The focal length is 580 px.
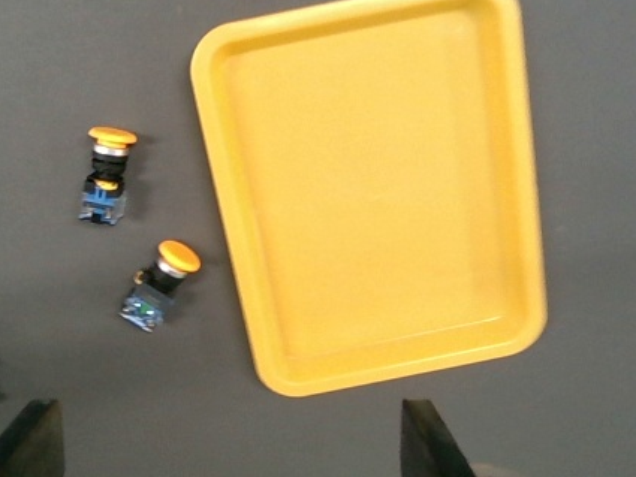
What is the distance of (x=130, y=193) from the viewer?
0.503 metres

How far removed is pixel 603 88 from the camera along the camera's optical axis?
0.526 meters

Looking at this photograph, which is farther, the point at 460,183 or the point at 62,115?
the point at 460,183

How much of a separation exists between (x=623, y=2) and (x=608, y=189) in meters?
0.162

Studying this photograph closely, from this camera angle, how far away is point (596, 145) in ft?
1.772

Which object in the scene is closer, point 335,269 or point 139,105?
point 139,105

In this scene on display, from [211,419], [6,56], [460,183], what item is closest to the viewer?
[6,56]

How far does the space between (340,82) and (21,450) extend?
0.422m

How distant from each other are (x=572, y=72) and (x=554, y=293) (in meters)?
0.205

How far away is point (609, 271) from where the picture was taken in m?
0.577

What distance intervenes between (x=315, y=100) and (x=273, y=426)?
32.1 centimetres

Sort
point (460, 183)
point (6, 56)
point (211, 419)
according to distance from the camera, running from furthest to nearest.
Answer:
1. point (211, 419)
2. point (460, 183)
3. point (6, 56)

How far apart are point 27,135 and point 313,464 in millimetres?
422

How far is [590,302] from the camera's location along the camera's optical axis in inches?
22.98

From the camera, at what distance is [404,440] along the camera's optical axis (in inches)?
5.90

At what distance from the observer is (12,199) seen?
49.1cm

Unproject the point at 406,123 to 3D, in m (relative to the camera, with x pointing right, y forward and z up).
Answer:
(0.076, 0.511, 0.101)

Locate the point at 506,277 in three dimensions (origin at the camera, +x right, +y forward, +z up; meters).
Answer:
(0.174, 0.561, -0.036)

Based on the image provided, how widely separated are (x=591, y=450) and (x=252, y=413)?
1.157 feet

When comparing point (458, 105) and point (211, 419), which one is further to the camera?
point (211, 419)

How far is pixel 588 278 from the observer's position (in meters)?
0.576

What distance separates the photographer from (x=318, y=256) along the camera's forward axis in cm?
53.5

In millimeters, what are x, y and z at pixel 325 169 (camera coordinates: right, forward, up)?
(6, 514, 61)
